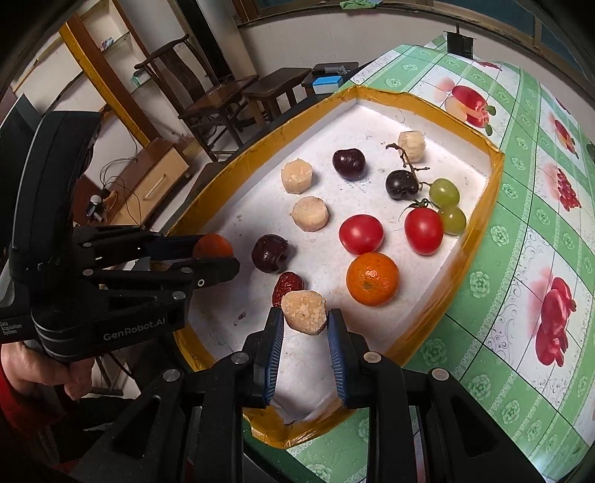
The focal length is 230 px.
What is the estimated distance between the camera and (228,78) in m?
1.230

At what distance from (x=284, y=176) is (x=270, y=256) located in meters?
0.076

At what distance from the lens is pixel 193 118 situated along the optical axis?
44.39 inches

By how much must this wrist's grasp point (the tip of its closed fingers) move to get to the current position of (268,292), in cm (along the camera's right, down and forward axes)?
(-2.9, -0.8, 4.8)

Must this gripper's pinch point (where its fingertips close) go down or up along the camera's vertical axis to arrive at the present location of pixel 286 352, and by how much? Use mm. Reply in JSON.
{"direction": "down", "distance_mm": 34}

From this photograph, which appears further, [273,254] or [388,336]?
[273,254]

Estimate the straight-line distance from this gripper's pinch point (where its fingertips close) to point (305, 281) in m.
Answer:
0.049

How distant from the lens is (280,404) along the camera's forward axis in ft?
0.458

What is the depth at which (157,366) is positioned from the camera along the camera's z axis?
167 millimetres

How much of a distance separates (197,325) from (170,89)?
1.604m

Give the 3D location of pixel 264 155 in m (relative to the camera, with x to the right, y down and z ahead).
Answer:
(-0.038, -0.096, 0.202)

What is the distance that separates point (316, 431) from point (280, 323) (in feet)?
0.207

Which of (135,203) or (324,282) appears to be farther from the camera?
(135,203)

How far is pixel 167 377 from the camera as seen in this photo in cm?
6.3

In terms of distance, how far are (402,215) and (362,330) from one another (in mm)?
100

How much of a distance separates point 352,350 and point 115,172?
2.074 m

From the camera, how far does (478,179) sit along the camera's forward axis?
0.172 m

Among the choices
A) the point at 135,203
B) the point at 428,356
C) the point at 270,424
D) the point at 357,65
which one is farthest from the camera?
the point at 135,203

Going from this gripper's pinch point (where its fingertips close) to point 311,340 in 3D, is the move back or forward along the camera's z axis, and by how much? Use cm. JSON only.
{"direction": "forward", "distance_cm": 2.6}

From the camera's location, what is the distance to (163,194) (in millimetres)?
1374

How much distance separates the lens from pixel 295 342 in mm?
157

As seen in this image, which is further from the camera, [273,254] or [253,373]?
[273,254]

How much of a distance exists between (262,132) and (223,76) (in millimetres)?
1552

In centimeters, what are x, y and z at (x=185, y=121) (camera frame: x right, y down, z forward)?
(-76.7, -87.3, 115.9)

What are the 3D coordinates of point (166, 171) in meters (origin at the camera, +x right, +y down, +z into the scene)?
(-0.948, -0.582, 1.306)

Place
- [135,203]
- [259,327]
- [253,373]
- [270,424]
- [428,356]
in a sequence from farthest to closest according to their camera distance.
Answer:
[135,203], [259,327], [428,356], [270,424], [253,373]

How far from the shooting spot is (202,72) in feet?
3.555
